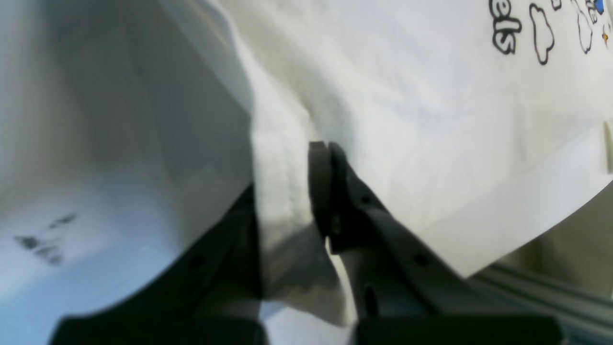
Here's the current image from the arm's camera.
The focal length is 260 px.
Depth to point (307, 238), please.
Around 9.5 cm.
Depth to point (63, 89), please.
Around 9.7 cm.
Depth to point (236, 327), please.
Around 4.0 cm.
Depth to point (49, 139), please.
Around 9.9 cm.
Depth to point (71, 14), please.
Around 9.7 cm.
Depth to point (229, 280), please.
Around 7.0 cm.
